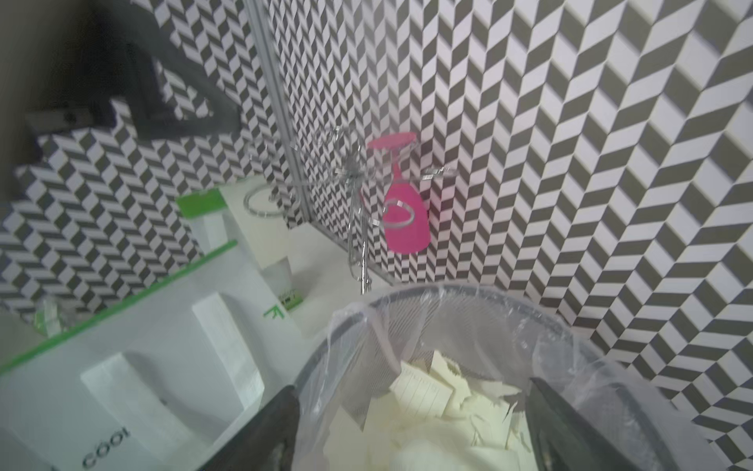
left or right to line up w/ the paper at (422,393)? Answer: right
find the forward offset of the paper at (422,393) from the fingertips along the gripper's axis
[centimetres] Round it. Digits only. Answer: 11
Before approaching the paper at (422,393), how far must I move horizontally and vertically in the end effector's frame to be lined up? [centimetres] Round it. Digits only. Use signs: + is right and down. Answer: (2, 15)
